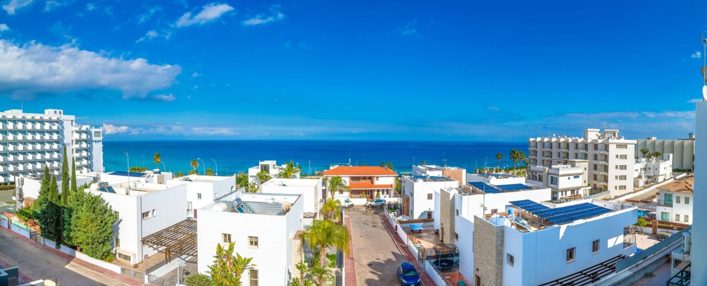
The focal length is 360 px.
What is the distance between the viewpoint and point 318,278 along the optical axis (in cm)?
2347

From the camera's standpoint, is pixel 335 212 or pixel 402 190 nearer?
pixel 335 212

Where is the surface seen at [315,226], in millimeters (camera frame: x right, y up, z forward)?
(-2679, -5894, 25250)

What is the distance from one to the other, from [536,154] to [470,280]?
2506 inches

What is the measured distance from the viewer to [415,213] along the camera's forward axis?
132ft

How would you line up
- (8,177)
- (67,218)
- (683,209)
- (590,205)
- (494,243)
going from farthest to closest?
(8,177)
(683,209)
(67,218)
(590,205)
(494,243)

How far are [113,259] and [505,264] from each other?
28378 millimetres

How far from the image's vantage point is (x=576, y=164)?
5841 cm

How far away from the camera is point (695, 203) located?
12.0m

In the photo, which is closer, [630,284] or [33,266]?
[630,284]

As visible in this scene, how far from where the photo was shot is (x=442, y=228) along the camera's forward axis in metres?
33.0

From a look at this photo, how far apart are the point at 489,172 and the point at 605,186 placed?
18724 mm

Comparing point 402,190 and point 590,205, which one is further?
point 402,190

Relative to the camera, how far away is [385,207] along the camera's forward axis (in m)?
49.2

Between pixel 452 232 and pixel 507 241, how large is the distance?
11.9 m

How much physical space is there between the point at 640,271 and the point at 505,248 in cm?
592

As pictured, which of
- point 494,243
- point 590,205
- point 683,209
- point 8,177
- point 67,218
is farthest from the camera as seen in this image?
point 8,177

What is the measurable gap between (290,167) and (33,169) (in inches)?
2500

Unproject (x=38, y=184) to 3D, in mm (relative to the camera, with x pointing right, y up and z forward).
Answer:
(-33709, -4481, 38312)

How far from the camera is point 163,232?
2853 cm

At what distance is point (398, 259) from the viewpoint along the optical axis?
29672 millimetres

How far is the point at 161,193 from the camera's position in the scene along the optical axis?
29.8 m

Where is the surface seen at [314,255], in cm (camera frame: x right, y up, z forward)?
(-281, -815, 2602)
